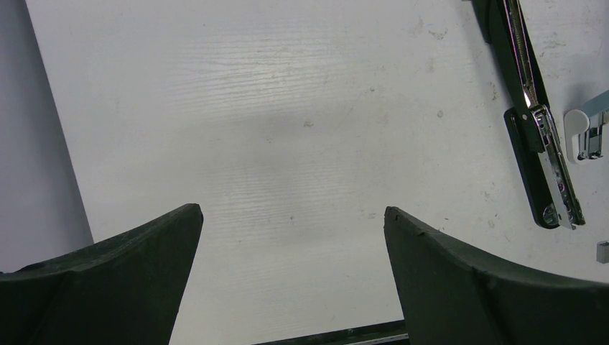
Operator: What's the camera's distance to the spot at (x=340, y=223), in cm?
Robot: Looks like 33.5 cm.
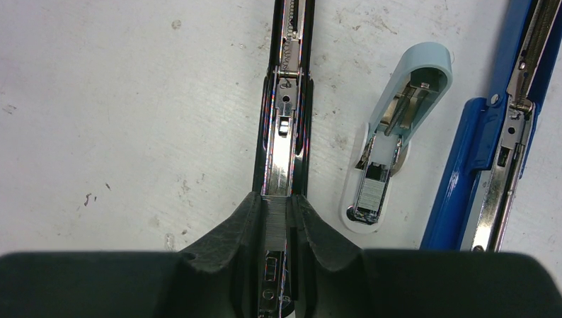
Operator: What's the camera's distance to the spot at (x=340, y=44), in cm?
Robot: Looks like 20.2 cm.
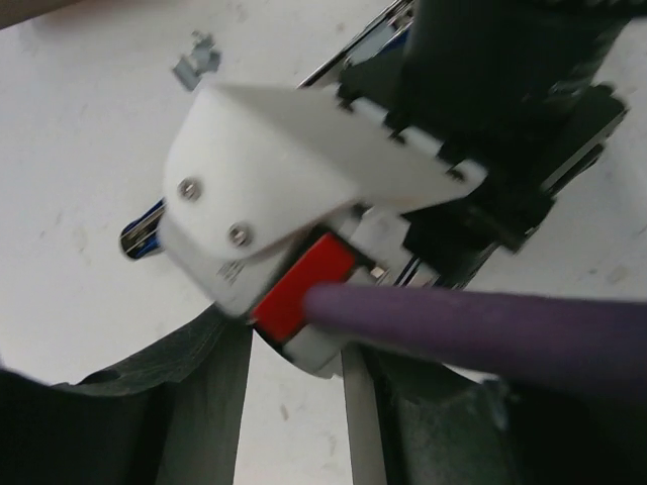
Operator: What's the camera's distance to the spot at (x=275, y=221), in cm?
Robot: Looks like 9.5 cm.
